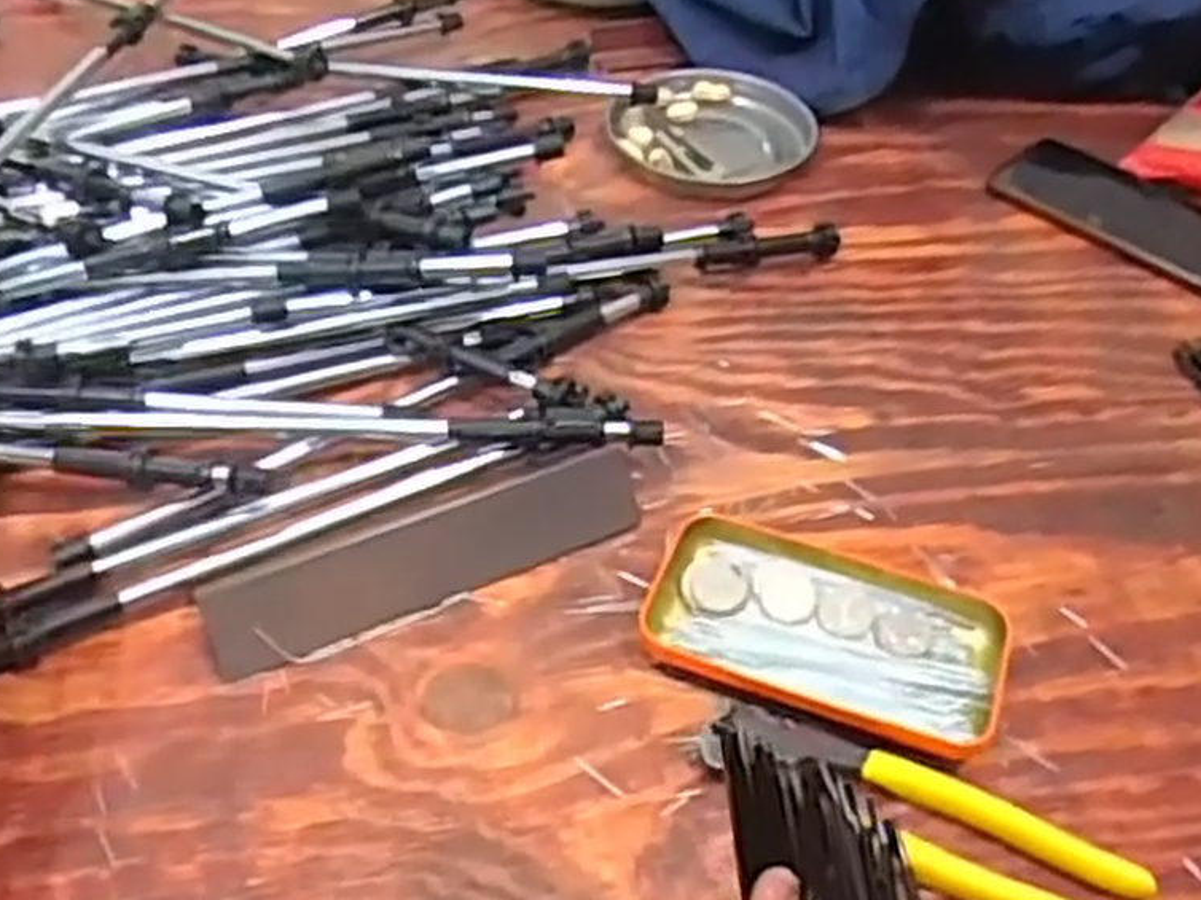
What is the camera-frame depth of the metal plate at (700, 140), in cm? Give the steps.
Opposite edges: (605, 132), (820, 132)
Physical size across the line of sight ≈ 13.9 cm
Apparent size = 820 - 605 = 215 px
Focal length ≈ 1220 px
Distance = focal length · physical size / apparent size = 1220 · 13.9 / 215 = 78.9 cm
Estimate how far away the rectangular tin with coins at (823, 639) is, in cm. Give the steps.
Opposite edges: (654, 576), (1002, 694)
Physical size across the line of sight ≈ 15.3 cm
Apparent size = √((1002 - 654)² + (694 - 576)²) = 367 px
Distance = focal length · physical size / apparent size = 1220 · 15.3 / 367 = 50.9 cm
